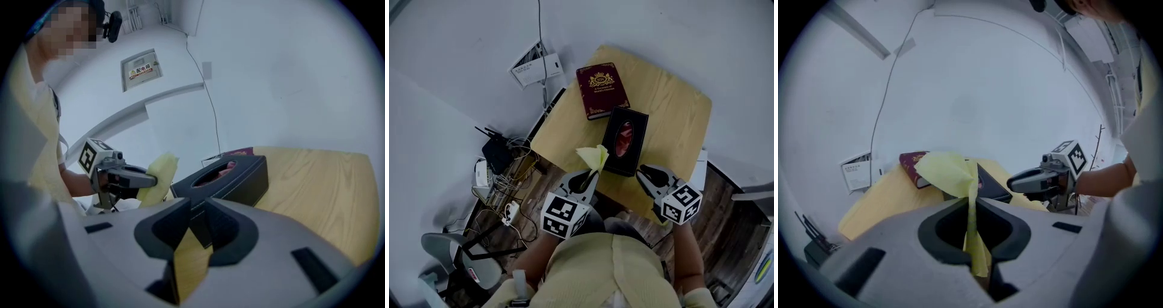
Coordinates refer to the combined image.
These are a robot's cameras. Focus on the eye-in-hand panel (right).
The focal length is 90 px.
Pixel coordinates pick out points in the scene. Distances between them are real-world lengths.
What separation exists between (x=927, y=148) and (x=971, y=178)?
25.72 inches

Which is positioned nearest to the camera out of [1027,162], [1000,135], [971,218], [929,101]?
[971,218]

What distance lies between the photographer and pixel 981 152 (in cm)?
72.6

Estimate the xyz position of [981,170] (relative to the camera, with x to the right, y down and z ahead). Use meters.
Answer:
(0.033, 0.050, 0.263)

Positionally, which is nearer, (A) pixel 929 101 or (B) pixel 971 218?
(B) pixel 971 218

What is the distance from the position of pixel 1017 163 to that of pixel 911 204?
85.1cm

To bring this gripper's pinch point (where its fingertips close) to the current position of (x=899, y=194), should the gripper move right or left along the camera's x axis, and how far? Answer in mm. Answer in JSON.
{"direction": "left", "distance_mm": 214}

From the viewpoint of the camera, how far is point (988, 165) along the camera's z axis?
1.958 ft

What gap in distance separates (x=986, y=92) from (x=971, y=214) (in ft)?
2.482

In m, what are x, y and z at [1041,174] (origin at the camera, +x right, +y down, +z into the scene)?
(0.151, 0.045, 0.161)

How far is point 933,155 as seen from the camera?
0.118 metres

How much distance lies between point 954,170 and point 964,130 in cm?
59.3

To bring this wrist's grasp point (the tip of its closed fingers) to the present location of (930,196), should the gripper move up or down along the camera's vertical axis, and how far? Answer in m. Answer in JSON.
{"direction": "down", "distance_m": 0.074}

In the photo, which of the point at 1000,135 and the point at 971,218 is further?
the point at 1000,135

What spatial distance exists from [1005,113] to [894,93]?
0.894 meters

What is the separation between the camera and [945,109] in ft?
2.015

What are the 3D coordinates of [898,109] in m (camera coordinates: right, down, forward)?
(-0.549, -0.338, 0.550)

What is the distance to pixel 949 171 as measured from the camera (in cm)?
10.9

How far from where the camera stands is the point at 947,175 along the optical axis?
4.21 inches

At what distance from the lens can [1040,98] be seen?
25.97 inches

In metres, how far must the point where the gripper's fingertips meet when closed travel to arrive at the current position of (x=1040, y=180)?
0.135

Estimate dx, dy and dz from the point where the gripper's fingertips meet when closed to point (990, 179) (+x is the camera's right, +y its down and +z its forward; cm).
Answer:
(4.5, 1.2, 11.8)

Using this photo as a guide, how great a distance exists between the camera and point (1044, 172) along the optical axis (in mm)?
169

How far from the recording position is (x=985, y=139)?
0.705 meters

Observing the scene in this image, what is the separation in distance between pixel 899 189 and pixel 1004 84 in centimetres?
91.1

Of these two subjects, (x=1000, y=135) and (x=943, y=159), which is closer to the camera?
(x=943, y=159)

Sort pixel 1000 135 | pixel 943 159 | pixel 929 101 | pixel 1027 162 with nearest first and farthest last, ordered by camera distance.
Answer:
pixel 943 159 → pixel 929 101 → pixel 1000 135 → pixel 1027 162
